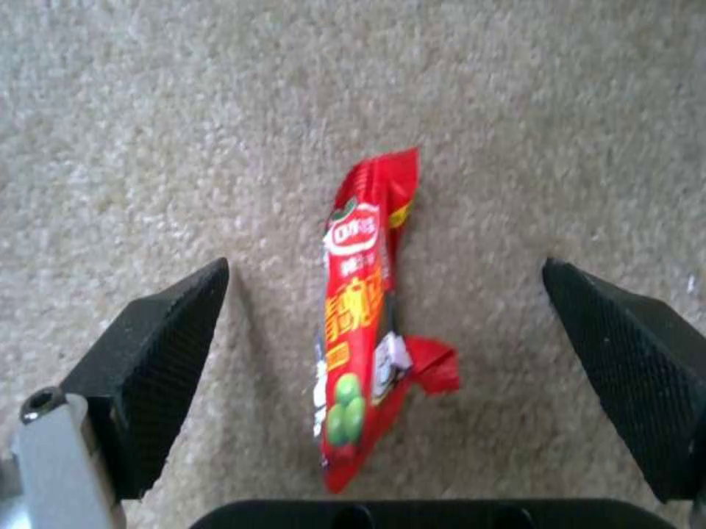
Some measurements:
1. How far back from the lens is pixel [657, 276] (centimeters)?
11.2 cm
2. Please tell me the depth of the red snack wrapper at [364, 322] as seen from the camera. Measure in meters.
0.103 m
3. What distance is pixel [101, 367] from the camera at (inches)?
2.9 in
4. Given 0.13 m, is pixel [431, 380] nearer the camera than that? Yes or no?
yes
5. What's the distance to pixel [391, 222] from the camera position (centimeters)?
11.2 cm
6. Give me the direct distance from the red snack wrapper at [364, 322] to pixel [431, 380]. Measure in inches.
0.9 in
